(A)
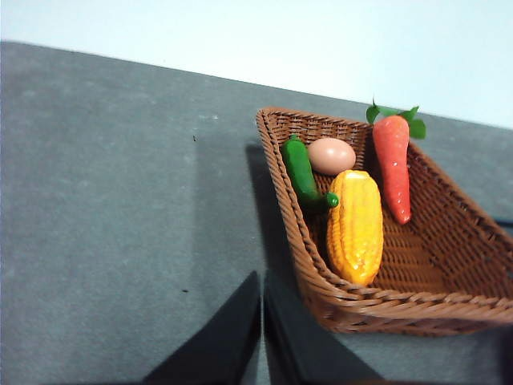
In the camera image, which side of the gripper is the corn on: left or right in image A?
right
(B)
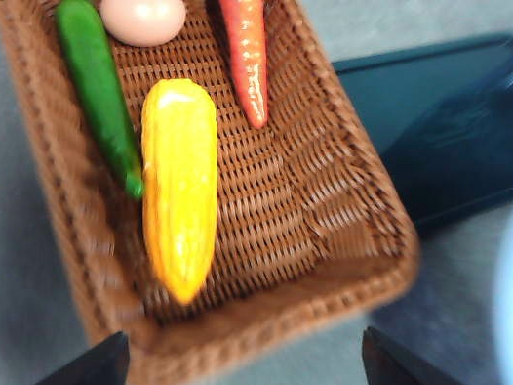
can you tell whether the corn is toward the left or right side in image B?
left
